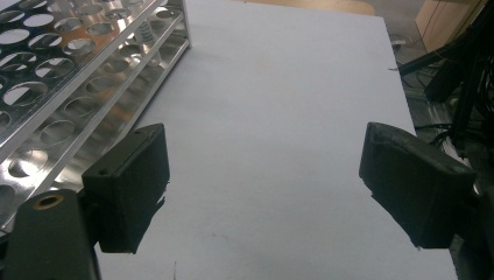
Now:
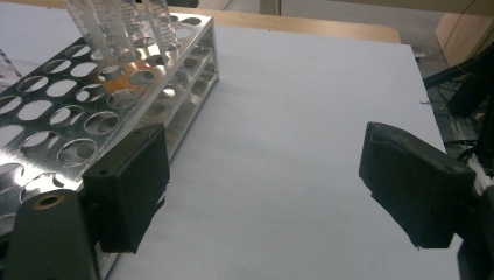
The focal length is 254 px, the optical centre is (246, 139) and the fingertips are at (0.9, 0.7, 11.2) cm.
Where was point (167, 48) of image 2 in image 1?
[130, 3]
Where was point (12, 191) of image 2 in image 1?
out of view
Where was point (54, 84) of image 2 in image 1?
[4, 33]
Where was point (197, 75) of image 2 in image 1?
[165, 36]
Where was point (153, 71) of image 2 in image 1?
[113, 24]
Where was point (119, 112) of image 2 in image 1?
[74, 59]
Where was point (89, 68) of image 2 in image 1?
[44, 19]
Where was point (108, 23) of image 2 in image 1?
out of view
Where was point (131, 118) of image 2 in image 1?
[86, 64]
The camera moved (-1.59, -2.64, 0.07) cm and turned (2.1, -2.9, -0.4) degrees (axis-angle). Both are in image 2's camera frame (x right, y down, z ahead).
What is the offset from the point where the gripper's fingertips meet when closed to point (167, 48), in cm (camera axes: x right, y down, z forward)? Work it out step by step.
Same point in image 1: (130, 3)
Lens distortion: small
With the camera's turn undone = (130, 3) rotated by (-2.1, 2.9, 0.4) degrees = (148, 17)
Shift in y = 17 - 48 = -31 px
Pixels from centre = 17 - 139 = -122 px
Depth = (focal length · move down - pixels from centre · move ahead) / shift = (254 · (-2.64) - (-122) · 0.07) / (-31) = (-670.56 - (-8.54)) / (-31) = -662.02 / (-31) = 21.4 cm
Right of the camera = (x - centre x) · depth / focal length = (167 - 246) · 21.4 / 254 = -6.7 cm
Down from the camera = (y - centre y) · depth / focal length = (48 - 139) · 21.4 / 254 = -7.7 cm
From the fingertips = (right, down, depth) - fingertips = (-6.7, -7.7, 21.4) - (0.9, 0.7, 11.2) = (-7.6, -8.4, 10.2) cm
Between the fingers? no
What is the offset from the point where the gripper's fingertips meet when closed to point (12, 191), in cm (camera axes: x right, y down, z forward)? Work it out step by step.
Same point in image 1: out of view, so can't triangulate
Estimated depth ≈ 12.0 cm
Right of the camera ≈ -11.2 cm
Down from the camera ≈ 2.5 cm
From the fingertips = (right, down, depth) - fingertips = (-11.2, 2.5, 12.0) - (0.9, 0.7, 11.2) = (-12.1, 1.8, 0.8) cm
Between the fingers? no
